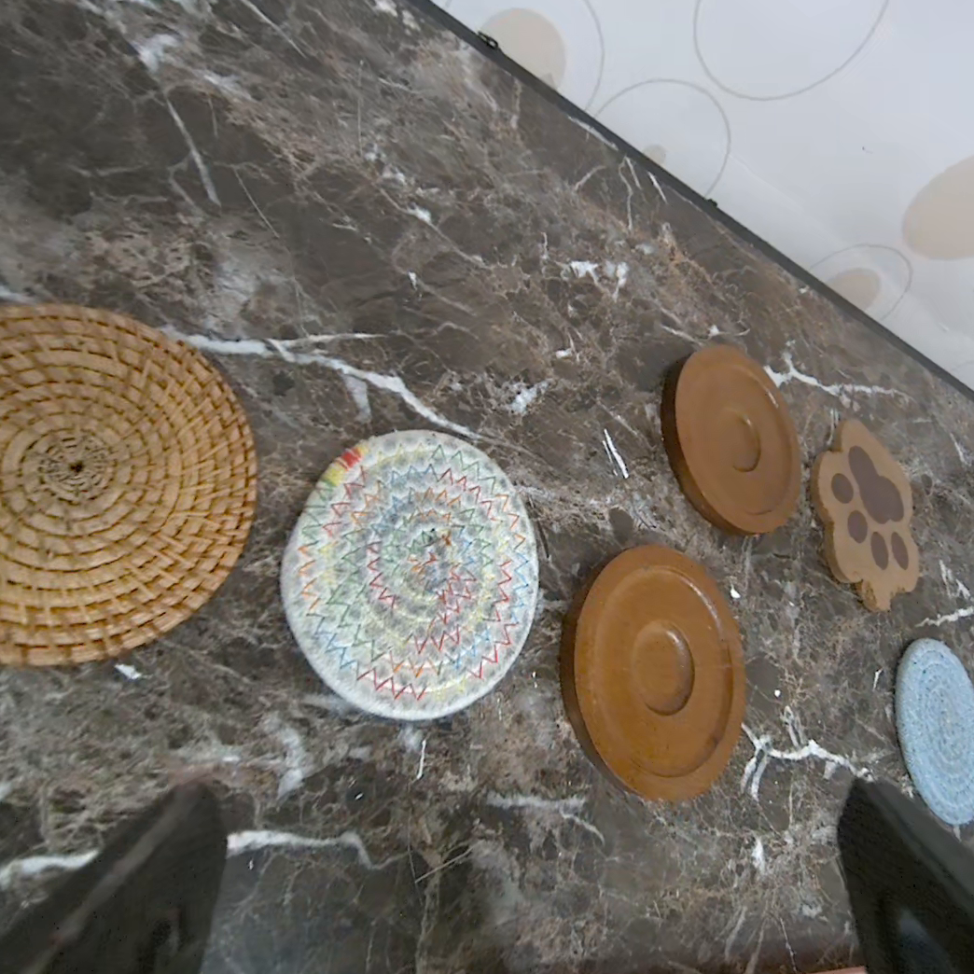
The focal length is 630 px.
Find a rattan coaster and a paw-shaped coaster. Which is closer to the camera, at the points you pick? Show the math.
Rattan coaster: at (40, 461), depth ≈ 19.2 cm
Paw-shaped coaster: at (861, 493), depth ≈ 43.9 cm
Compare the depths: 19.2 < 43.9
Closer to the camera: rattan coaster
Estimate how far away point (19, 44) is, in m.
0.22
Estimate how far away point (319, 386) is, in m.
0.25
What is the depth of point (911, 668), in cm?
41.7
